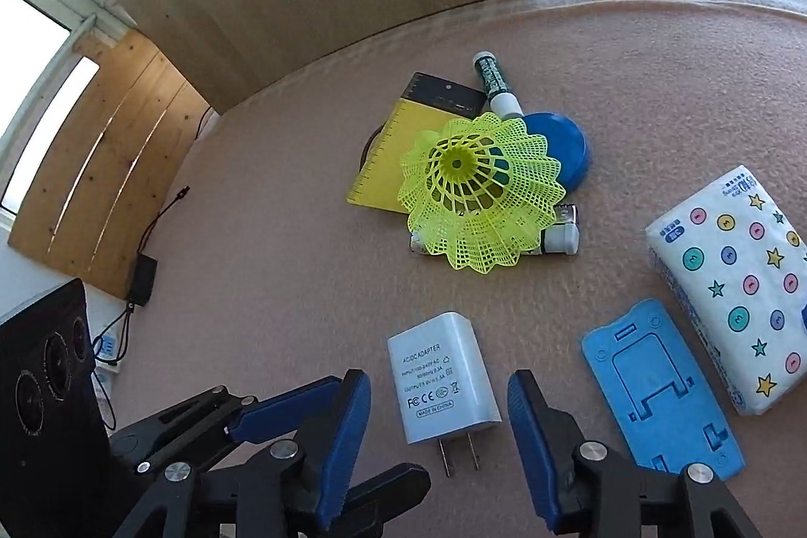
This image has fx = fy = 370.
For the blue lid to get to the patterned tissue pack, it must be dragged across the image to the right.
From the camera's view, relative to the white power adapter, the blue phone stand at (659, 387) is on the right.
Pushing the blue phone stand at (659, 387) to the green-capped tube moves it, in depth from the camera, farther
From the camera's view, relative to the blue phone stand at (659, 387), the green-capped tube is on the left.
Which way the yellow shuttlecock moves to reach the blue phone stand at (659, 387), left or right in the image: right.
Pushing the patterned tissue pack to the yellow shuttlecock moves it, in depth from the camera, farther
